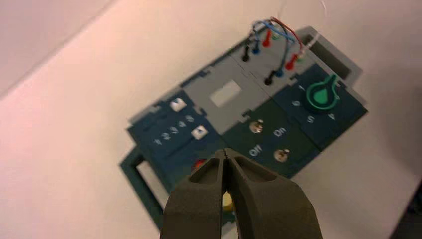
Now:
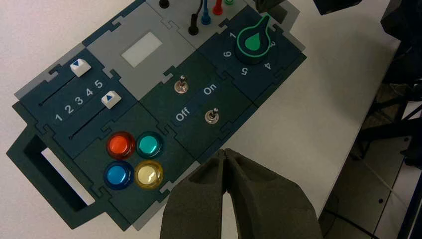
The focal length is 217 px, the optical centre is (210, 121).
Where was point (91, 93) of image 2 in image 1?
[184, 125]
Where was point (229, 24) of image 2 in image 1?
[299, 78]
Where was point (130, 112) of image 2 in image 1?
[213, 143]
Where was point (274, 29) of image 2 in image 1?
[339, 85]
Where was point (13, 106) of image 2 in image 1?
[127, 129]
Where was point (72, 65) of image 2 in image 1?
[172, 102]
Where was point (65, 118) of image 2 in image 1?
[163, 142]
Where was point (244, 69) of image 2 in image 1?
[310, 117]
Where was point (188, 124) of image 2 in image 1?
[260, 159]
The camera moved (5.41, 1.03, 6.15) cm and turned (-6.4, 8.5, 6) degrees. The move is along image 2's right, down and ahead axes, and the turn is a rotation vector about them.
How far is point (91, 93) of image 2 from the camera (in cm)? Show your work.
Match in image 1: (184, 125)
Lens distortion: small
With the camera's turn undone = (184, 125) rotated by (6.4, -8.5, -6) degrees = (150, 105)
Disparity in x = 150 - 91 = 59 px
Pixels from centre = 150 - 210 = -60 px
Depth = (focal length * move right - pixels from centre * move ahead) / disparity = (217 * 5.41 - (-60) * 6.15) / 59 = (1173.97 - (-369)) / 59 = 1542.97 / 59 = 26.2 cm
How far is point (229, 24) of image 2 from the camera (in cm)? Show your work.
Match in image 1: (299, 78)
Lens distortion: small
With the camera's turn undone = (299, 78) rotated by (6.4, -8.5, -6) degrees = (259, 47)
Disparity in x = 259 - 229 = 30 px
Pixels from centre = 259 - 210 = 49 px
Depth = (focal length * move right - pixels from centre * move ahead) / disparity = (217 * 5.41 - 49 * 6.15) / 30 = (1173.97 - 301.35) / 30 = 872.62 / 30 = 29.1 cm
